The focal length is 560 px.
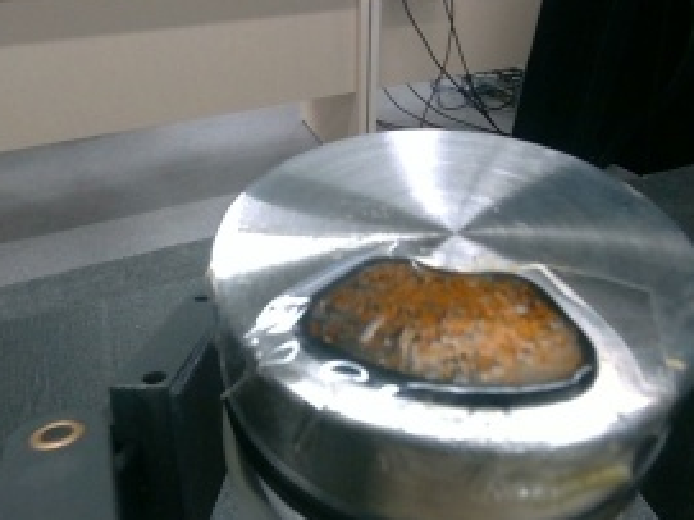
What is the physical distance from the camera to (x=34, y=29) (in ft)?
4.62

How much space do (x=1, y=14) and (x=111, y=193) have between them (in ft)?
2.17

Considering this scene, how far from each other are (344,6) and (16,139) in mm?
969

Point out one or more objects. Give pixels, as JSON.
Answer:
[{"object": "jar", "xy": [457, 288]}]

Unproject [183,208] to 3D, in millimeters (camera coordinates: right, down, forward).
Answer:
(-534, -166, 1853)

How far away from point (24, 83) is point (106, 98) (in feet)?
0.62

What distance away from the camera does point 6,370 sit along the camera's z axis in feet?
1.49

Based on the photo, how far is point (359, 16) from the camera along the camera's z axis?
163.9 cm

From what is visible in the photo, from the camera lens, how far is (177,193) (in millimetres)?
1927

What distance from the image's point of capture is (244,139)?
2.22 m

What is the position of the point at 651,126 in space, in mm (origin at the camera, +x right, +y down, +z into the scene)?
(548, -239, 978)

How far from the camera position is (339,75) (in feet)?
5.66

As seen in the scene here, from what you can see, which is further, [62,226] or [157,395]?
[62,226]

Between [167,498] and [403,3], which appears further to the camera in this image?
[403,3]

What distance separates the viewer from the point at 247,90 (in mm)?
1654

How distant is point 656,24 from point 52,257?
1616 millimetres

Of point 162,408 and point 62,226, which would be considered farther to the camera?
point 62,226

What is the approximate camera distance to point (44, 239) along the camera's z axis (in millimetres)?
1733
